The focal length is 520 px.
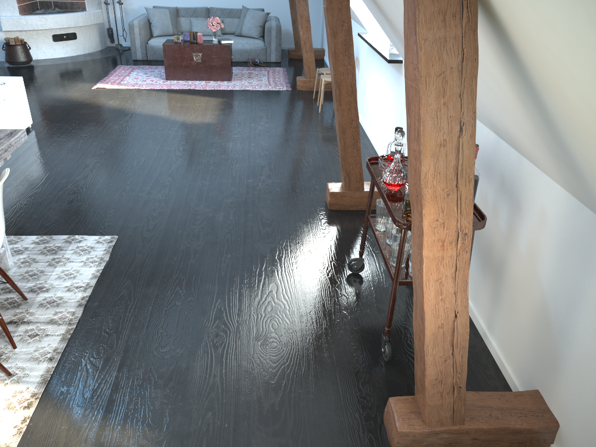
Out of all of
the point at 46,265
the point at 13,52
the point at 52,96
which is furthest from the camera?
the point at 13,52

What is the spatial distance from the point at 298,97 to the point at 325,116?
0.88 meters

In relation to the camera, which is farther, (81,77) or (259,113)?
(81,77)

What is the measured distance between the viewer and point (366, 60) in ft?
17.9

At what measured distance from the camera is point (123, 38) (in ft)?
30.4

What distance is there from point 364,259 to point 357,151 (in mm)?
940

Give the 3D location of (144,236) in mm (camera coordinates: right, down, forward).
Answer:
(-1013, 83, 3409)

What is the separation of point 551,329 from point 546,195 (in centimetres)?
52

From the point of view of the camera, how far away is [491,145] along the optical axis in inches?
98.7

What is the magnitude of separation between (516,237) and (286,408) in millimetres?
1239

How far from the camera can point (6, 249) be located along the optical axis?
294cm

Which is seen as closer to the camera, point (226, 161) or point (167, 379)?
point (167, 379)

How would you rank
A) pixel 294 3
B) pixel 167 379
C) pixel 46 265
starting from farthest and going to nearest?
pixel 294 3
pixel 46 265
pixel 167 379

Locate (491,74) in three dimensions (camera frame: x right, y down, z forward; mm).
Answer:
(648, -498, 1729)

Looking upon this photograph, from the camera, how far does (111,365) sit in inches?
93.0

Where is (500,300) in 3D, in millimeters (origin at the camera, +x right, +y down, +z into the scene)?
(951, 360, 2427)

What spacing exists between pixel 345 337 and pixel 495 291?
2.48 ft

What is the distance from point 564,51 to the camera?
3.40 feet

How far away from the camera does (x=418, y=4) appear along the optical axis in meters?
1.21

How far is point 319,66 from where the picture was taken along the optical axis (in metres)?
8.43

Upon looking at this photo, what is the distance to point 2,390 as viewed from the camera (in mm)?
2208

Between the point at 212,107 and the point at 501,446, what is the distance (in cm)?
502

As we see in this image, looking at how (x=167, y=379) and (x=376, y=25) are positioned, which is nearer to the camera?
(x=167, y=379)
